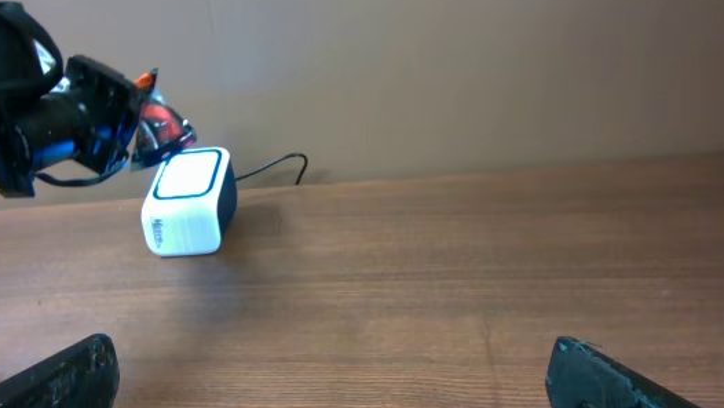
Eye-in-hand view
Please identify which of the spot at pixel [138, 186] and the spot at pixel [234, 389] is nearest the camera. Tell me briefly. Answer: Pretty sure it's the spot at pixel [234, 389].
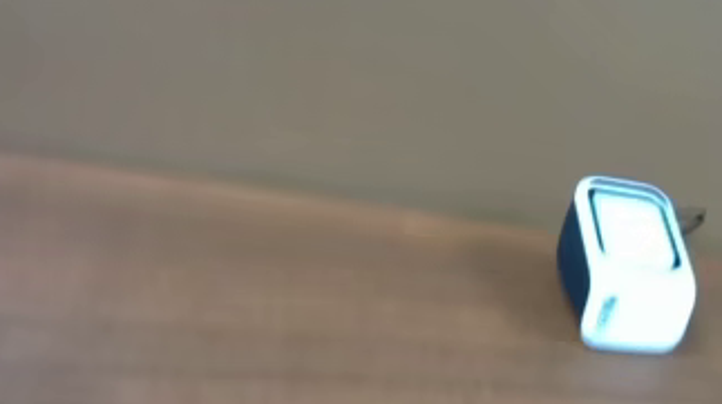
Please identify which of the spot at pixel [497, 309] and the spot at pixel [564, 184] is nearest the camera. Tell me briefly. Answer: Pretty sure it's the spot at pixel [497, 309].
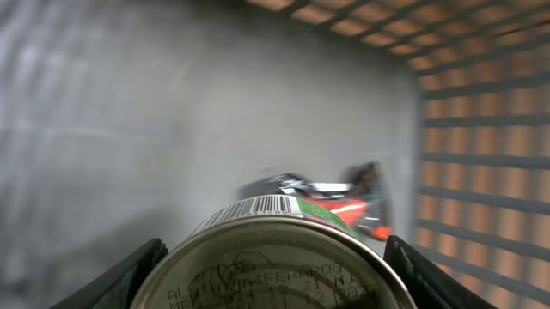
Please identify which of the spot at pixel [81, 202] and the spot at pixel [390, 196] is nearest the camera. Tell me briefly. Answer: Pretty sure it's the spot at pixel [81, 202].
